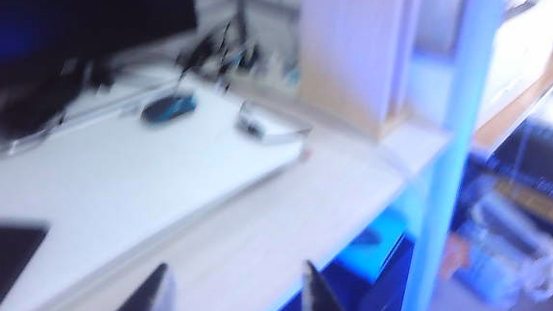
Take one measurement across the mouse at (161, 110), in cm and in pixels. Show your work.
True size ~ 9.5 cm
Edges: (143, 118), (194, 98)
Apparent size = sqrt((194 - 143)**2 + (118 - 98)**2) = 55 px
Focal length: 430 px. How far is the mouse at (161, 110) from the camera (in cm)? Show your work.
Depth = focal length * true size / apparent size = 430 * 9.5 / 55 = 74.3 cm
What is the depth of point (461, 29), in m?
0.747
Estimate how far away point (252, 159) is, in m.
0.677
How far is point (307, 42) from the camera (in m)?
0.848
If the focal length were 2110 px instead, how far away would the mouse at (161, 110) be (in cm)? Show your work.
Depth = focal length * true size / apparent size = 2110 * 9.5 / 55 = 364.5 cm
